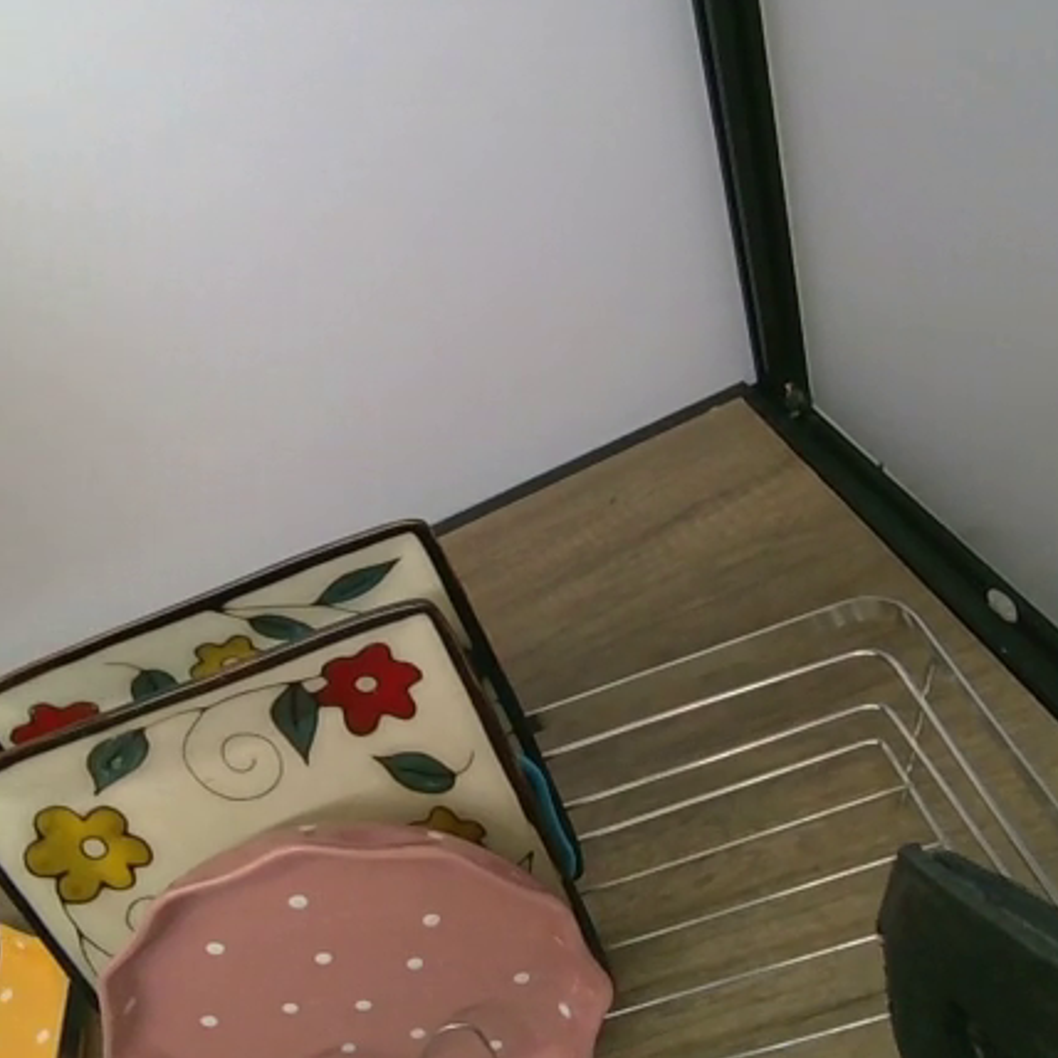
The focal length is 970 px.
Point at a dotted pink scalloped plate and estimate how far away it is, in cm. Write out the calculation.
Pixel: (332, 945)
Edges: (100, 991), (611, 991)
Apparent size = 611 − 100 = 511 px
True size ≈ 19.3 cm
Distance = focal length × true size / apparent size = 970 × 19.3 / 511 = 36.6 cm
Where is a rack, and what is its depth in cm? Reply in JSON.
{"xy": [750, 779], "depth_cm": 49.4}
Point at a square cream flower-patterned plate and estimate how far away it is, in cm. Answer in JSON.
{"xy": [364, 723], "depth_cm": 36.7}
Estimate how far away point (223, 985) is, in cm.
37.3
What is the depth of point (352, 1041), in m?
0.396
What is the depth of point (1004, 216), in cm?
43.5
